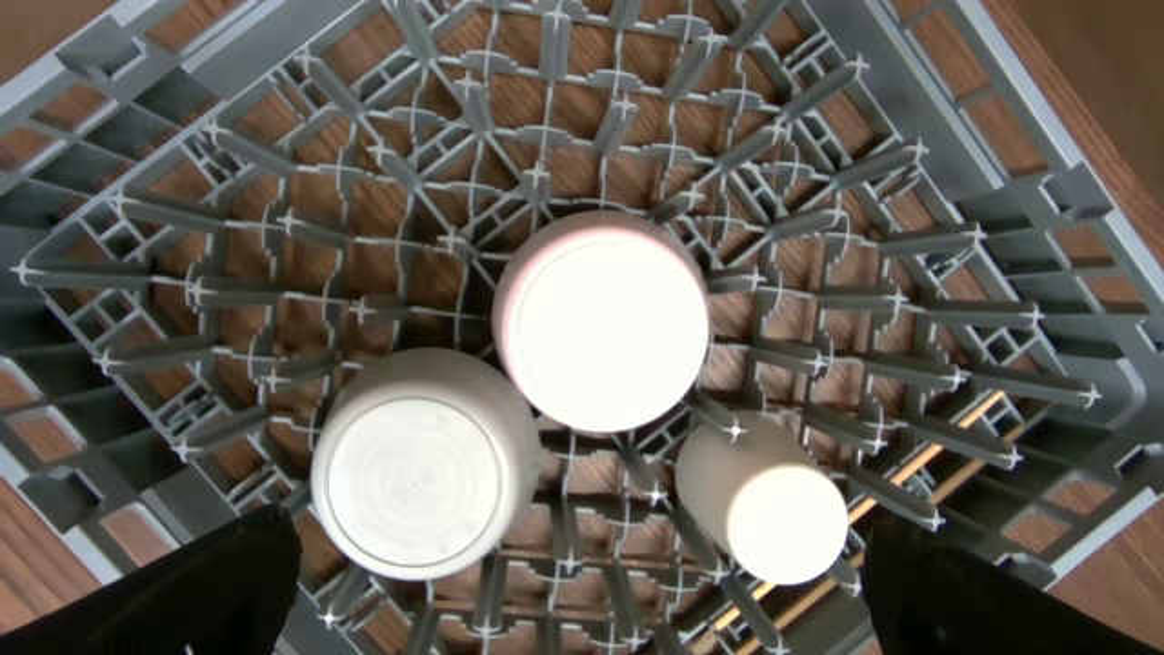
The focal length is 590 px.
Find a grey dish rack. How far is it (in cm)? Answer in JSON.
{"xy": [164, 201], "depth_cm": 31.6}
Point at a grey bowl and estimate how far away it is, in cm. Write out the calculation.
Pixel: (422, 468)
Edge pixels: (358, 562), (488, 367)
Span in pixels = √((488 - 358)² + (562 - 367)²) = 234 px
Actual span ≈ 11.2 cm
Depth = focal length × actual span / span in pixels = 590 × 11.2 / 234 = 28.2 cm
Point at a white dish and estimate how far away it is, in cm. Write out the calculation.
Pixel: (601, 326)
Edge pixels: (601, 211), (601, 432)
Span in pixels = 432 - 211 = 221 px
Actual span ≈ 10.6 cm
Depth = focal length × actual span / span in pixels = 590 × 10.6 / 221 = 28.3 cm
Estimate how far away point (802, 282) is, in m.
0.382
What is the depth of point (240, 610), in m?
0.081
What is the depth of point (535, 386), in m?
0.281
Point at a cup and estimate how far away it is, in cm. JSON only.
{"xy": [764, 501], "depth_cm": 27.2}
